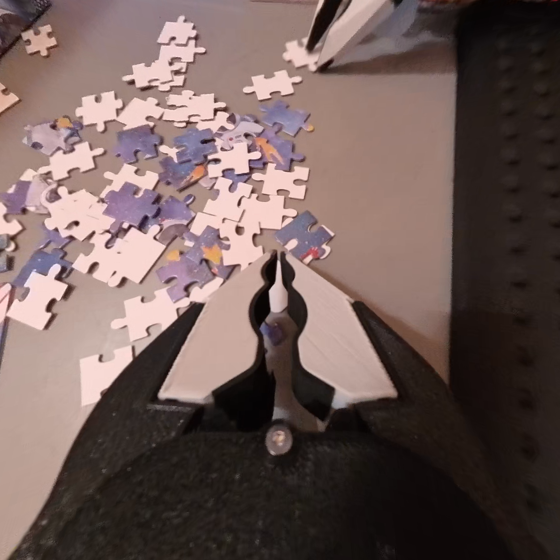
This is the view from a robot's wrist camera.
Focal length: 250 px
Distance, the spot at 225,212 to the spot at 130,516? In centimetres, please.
16.4 cm
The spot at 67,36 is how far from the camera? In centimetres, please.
23.7 cm
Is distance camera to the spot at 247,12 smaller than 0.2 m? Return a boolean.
false
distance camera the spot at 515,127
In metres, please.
0.172 m
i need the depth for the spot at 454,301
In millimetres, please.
158 mm
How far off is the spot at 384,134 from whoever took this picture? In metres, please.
0.196 m
